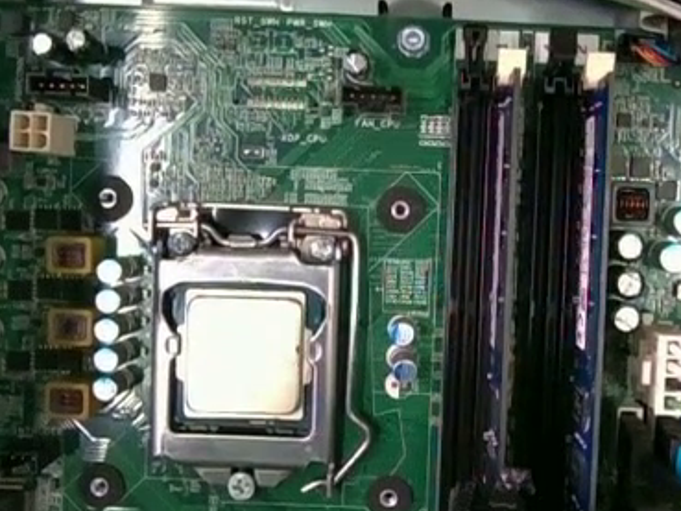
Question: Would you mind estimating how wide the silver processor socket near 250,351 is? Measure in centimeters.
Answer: roughly 5.0cm

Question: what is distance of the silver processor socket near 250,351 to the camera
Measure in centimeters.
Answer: roughly 18.4cm

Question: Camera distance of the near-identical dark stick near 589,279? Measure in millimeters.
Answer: roughly 169mm

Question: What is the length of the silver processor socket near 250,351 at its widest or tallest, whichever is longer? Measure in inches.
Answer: roughly 2.8in

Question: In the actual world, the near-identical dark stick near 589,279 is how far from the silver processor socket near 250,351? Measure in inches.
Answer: roughly 3.4in

